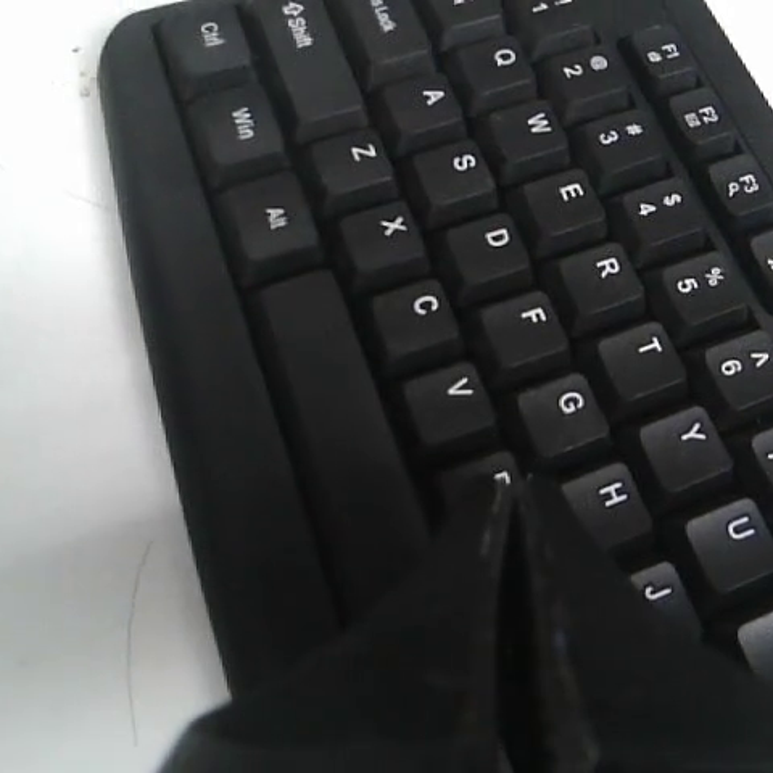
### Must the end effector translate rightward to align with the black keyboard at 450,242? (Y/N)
N

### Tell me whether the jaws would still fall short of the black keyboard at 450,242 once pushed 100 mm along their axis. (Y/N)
N

